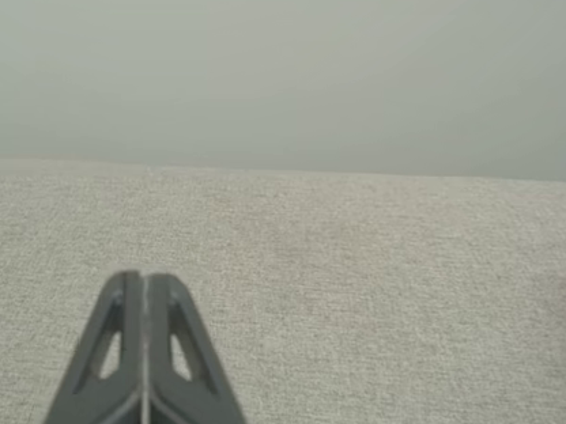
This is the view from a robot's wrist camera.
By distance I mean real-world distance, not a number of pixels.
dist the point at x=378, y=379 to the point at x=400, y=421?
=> 0.9 inches
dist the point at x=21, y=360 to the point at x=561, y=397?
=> 9.1 inches
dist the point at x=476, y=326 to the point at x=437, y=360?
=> 1.4 inches
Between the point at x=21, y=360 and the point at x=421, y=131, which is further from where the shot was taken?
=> The point at x=421, y=131
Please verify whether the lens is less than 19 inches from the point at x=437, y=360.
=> Yes
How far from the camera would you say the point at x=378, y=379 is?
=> 11.9 inches
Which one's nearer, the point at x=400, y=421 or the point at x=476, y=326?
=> The point at x=400, y=421
